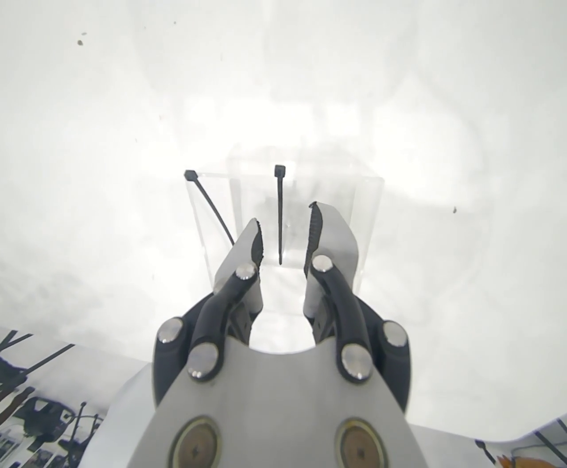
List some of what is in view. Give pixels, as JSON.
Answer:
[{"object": "clear stand", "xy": [363, 208]}]

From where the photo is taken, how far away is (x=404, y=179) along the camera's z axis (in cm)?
12.2

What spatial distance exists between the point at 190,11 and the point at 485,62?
0.466 ft

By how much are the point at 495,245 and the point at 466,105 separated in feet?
0.31

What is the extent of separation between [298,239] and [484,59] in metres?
0.13

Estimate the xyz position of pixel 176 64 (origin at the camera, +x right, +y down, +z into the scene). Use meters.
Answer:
(-0.061, -0.089, 0.109)

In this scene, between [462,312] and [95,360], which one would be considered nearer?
[462,312]

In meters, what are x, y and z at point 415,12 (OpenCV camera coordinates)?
(0.056, -0.092, 0.086)

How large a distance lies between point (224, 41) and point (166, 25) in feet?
0.10

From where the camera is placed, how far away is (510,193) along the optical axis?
11.6cm

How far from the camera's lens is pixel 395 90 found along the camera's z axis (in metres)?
0.10

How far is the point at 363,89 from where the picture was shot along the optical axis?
10.3cm

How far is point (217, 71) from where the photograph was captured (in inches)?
4.25

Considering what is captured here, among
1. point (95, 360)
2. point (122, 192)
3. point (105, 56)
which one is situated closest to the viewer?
point (105, 56)

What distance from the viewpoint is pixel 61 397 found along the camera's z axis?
112.39 inches

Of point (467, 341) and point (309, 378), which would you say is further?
point (467, 341)

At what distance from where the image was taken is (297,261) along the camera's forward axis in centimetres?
16.2

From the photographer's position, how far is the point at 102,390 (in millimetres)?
2480
